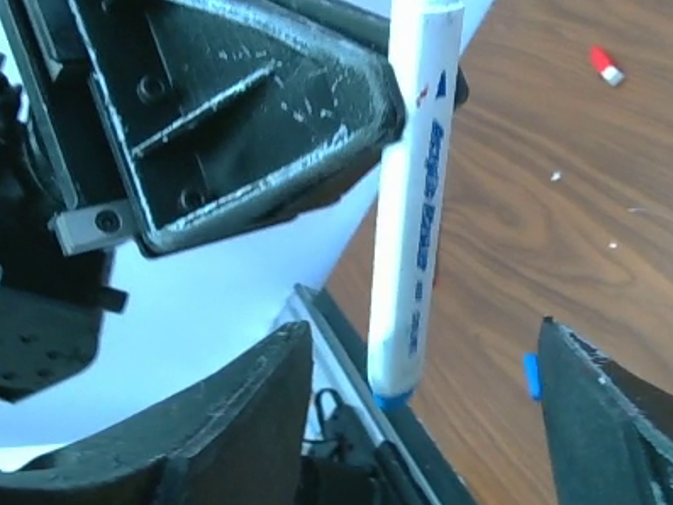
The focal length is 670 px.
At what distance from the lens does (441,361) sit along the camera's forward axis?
522 mm

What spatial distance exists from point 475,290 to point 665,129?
7.31 inches

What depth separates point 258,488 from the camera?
0.105 m

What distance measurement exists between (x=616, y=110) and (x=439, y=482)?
0.980 feet

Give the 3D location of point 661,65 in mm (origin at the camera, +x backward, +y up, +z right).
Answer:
(-439, 132, 227)

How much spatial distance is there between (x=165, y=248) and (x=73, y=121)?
0.139 feet

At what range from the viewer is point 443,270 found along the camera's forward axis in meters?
0.563

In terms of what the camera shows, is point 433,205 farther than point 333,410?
No

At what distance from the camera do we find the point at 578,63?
1.684 ft

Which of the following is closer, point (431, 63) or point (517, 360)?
point (431, 63)

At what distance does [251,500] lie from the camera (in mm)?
102

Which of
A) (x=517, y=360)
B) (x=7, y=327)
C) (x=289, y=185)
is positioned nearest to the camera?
(x=289, y=185)

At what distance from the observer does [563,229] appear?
18.26 inches

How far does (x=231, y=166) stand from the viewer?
0.164 meters

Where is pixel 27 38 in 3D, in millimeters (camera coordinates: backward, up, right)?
(-179, 54, -77)

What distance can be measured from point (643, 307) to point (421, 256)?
0.304 m

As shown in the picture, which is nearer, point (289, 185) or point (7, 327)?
point (289, 185)

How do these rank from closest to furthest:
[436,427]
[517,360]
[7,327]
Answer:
[7,327], [517,360], [436,427]

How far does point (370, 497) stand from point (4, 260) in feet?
1.092

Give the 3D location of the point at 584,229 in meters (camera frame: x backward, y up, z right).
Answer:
(-0.446, 0.016, 0.172)

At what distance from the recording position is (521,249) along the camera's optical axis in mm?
493

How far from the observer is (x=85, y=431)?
2.482 ft

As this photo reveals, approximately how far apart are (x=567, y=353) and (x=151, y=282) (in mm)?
637
